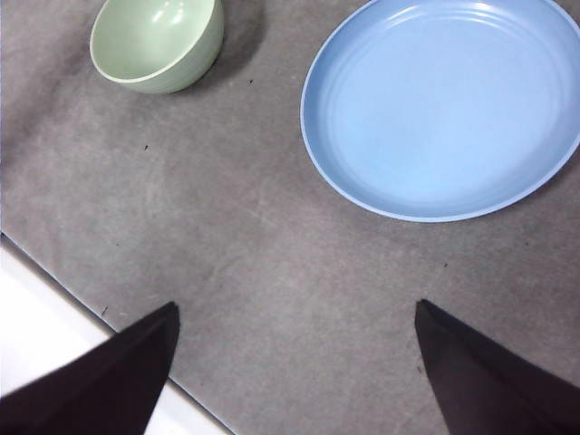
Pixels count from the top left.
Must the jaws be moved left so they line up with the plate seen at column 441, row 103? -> no
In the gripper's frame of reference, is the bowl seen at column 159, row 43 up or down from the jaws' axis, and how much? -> 8.6 centimetres up
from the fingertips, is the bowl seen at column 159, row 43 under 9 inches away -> no
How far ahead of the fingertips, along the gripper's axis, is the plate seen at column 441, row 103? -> 21.7 centimetres
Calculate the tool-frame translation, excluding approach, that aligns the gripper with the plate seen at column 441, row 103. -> 10.9 centimetres right, 3.9 centimetres up
